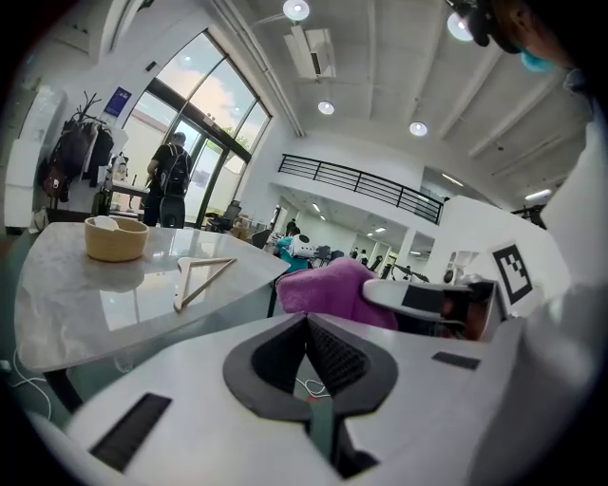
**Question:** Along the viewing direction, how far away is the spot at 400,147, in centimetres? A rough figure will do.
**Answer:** I'd say 407 cm.

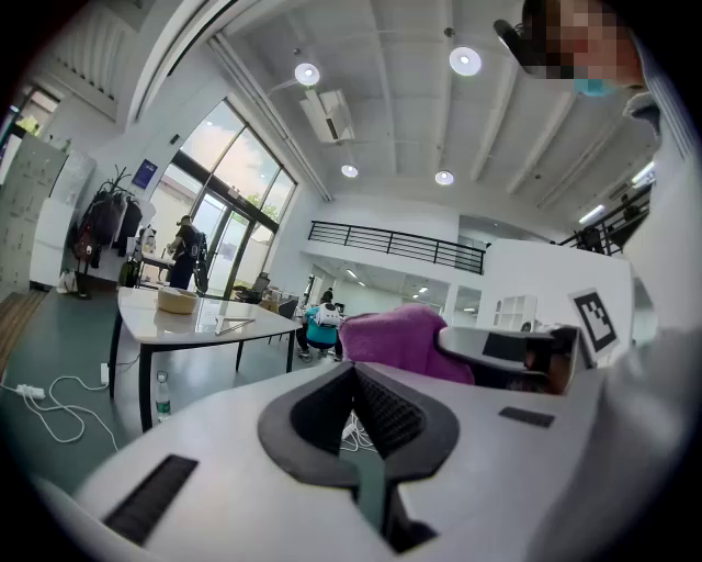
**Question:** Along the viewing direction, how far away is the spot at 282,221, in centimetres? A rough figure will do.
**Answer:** I'd say 509 cm.

